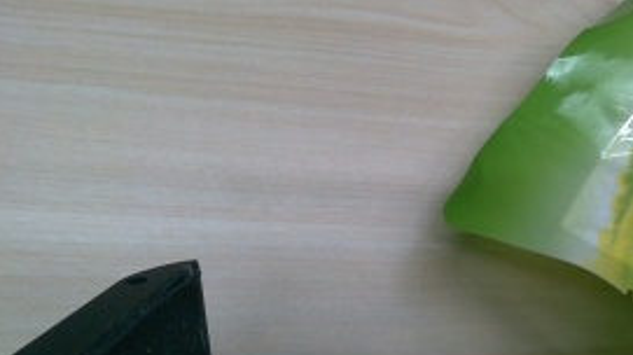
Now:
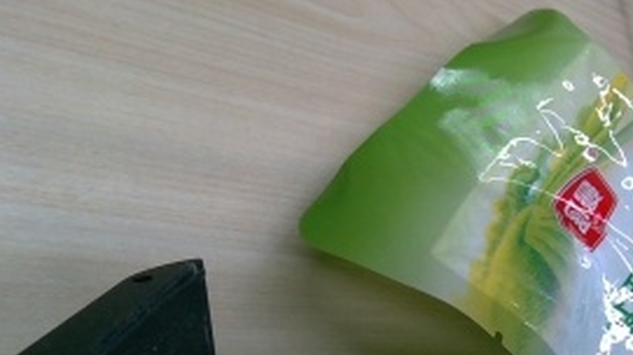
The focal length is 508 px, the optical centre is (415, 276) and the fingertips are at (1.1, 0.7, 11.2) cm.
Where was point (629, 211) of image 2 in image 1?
out of view
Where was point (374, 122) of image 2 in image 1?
[498, 118]
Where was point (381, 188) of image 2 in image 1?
[511, 175]
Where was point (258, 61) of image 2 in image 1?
[392, 82]
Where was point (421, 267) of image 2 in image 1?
[552, 238]
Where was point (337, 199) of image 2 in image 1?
[472, 190]
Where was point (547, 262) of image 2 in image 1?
out of view
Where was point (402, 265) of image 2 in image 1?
[535, 237]
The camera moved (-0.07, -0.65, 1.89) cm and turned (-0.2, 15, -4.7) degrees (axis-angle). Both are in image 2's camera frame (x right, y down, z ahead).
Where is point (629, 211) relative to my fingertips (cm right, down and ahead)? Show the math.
Same point in image 1: out of view, so can't triangulate
Depth by eye ≈ 17.0 cm
Right of the camera = (x - centre x) * depth / focal length = (629 - 415) * 17.0 / 508 = 7.2 cm
Down from the camera = (y - centre y) * depth / focal length = (211 - 276) * 17.0 / 508 = -2.2 cm
Offset = (right, down, depth) - fingertips = (7.2, -2.2, 17.0) - (1.1, 0.7, 11.2) = (6.1, -2.9, 5.8) cm
Would the fingertips close on that exact spot? no
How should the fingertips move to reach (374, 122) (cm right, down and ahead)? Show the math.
Same point in image 1: (498, 118)
Lens distortion: small
Corrected for the turn = (498, 118) rotated by (0.2, -15, 4.7) degrees = (377, 120)
Disparity in x = 377 - 374 = 3 px, too small to triangulate
Depth by eye ≈ 16.5 cm
Right of the camera = (x - centre x) * depth / focal length = (374 - 415) * 16.5 / 508 = -1.3 cm
Down from the camera = (y - centre y) * depth / focal length = (122 - 276) * 16.5 / 508 = -5.0 cm
Offset = (right, down, depth) - fingertips = (-1.3, -5.0, 16.5) - (1.1, 0.7, 11.2) = (-2.4, -5.7, 5.3) cm
Would the fingertips close on that exact spot? no
